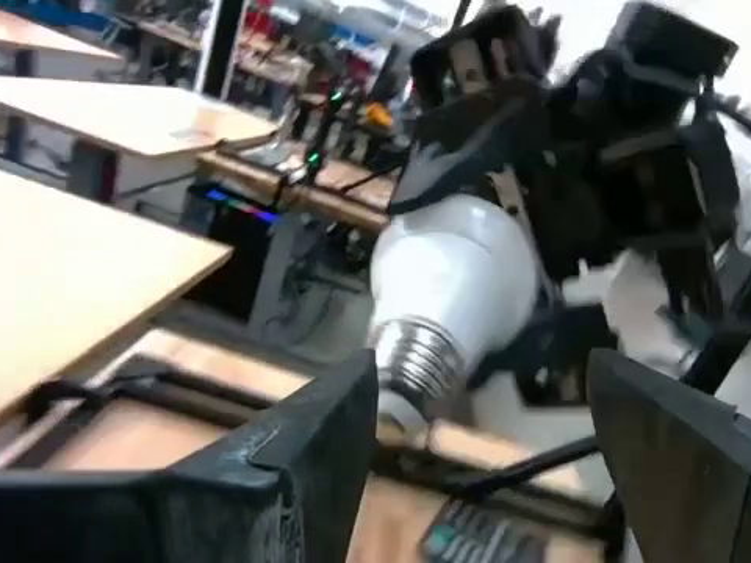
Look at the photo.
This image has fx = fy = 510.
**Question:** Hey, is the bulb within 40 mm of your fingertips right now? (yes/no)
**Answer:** No

